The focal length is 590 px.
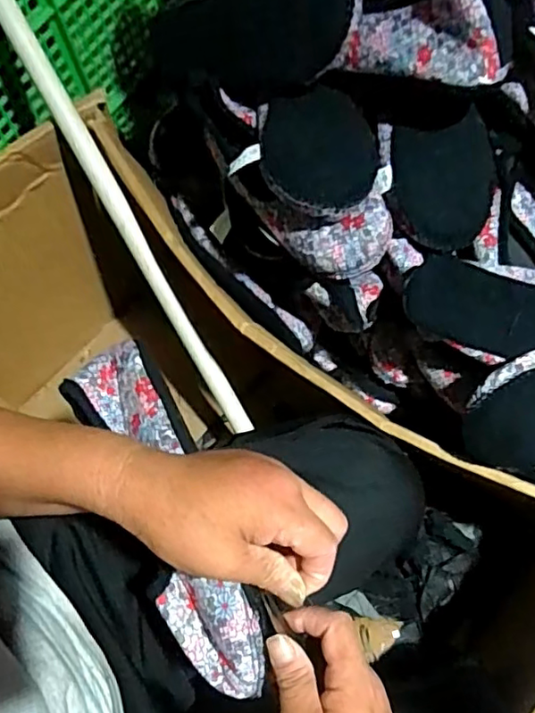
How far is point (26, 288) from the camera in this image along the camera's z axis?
0.82 m

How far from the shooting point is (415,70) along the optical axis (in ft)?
1.75

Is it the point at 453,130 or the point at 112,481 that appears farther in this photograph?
the point at 453,130

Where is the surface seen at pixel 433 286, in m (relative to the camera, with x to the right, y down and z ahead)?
(0.146, -0.053, 0.528)

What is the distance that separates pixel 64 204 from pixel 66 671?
0.57 metres

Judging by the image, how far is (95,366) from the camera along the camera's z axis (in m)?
0.43

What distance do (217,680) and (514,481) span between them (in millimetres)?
331

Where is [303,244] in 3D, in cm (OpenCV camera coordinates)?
(3.3, -8.5, 53.6)

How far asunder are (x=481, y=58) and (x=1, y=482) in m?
0.46

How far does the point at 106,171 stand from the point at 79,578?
1.504 ft

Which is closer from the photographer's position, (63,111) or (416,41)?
(416,41)

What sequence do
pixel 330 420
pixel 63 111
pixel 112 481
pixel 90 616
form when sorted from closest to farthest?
pixel 112 481
pixel 90 616
pixel 330 420
pixel 63 111

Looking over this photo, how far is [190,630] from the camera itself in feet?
1.12

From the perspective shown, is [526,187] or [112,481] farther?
[526,187]

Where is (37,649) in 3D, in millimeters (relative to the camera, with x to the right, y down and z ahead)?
(-137, 175, 333)

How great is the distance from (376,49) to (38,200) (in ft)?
1.36

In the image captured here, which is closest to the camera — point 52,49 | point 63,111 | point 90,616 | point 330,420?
point 90,616

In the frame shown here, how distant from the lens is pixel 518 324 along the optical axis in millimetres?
514

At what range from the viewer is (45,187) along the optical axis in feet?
2.49

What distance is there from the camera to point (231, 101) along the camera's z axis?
0.64 metres

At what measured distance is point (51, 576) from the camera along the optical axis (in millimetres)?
401

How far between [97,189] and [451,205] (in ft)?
1.23

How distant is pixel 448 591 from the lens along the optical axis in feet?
2.21
